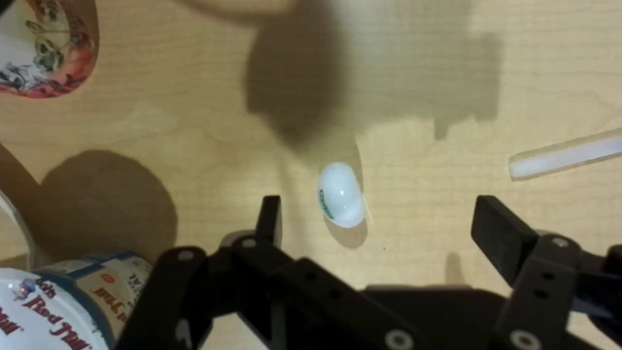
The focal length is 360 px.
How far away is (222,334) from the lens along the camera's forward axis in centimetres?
24.5

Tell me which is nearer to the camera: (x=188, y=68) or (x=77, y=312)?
(x=77, y=312)

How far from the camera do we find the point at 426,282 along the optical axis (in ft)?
0.781

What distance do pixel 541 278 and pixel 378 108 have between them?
0.157 m

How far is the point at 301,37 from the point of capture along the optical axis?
0.754ft

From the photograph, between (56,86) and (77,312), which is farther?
(56,86)

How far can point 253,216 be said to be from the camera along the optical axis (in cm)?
23.9

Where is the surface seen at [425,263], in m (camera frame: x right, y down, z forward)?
(0.074, 0.058, 0.237)

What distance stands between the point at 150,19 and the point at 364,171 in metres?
0.171

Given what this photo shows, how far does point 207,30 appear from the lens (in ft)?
0.760

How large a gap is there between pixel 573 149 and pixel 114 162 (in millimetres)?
298

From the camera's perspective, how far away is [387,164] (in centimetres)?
23.3

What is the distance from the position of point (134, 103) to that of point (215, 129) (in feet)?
0.186

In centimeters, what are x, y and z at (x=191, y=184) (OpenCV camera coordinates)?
(-8.2, 0.6, 23.9)

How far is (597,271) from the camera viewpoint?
4.37 inches

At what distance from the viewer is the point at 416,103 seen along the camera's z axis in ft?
0.755

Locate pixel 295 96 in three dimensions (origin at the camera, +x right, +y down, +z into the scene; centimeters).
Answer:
(-1.2, -5.2, 23.3)

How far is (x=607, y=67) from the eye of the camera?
0.224 metres

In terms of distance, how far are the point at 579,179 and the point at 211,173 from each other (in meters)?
0.239

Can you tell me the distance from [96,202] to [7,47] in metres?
0.104

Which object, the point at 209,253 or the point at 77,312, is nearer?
the point at 77,312
